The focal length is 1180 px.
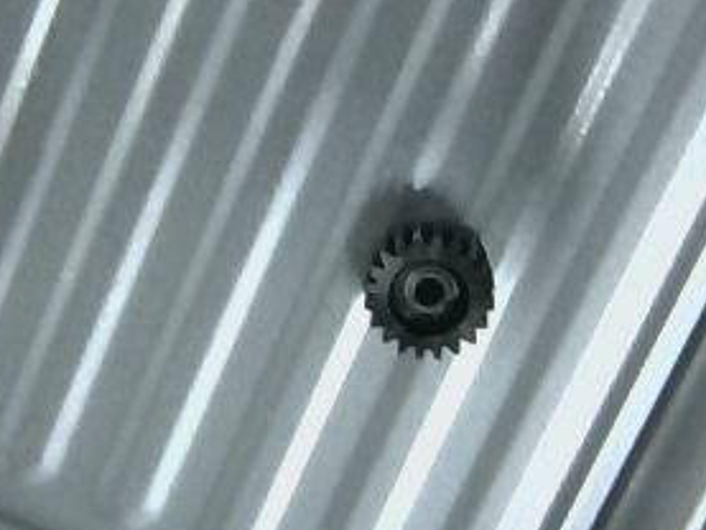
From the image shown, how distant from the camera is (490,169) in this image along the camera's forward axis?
8.06 inches

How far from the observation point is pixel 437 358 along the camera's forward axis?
0.201 meters

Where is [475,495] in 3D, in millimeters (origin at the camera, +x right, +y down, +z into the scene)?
(22, 42, 221)

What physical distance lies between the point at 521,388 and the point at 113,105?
0.088m

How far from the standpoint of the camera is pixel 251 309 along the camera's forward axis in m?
0.214

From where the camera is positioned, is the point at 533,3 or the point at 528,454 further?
the point at 528,454

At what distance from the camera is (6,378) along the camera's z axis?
8.64 inches

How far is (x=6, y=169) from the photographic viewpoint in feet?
0.686

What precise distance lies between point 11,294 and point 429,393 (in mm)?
78

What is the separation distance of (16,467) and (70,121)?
6.7 centimetres

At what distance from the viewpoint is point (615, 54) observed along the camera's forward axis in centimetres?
19.8

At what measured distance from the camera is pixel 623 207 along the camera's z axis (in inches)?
8.08

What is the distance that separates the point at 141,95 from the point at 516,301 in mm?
75

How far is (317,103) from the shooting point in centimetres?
20.3

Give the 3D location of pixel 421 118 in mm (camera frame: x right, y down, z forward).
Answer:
(12, -25, 203)

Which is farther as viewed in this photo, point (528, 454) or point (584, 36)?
point (528, 454)

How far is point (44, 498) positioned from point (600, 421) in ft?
0.340

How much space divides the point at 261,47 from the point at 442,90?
0.032 metres

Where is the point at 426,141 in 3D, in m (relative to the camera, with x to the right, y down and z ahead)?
(0.013, -0.021, 0.204)

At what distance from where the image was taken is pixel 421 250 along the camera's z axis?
0.197 m
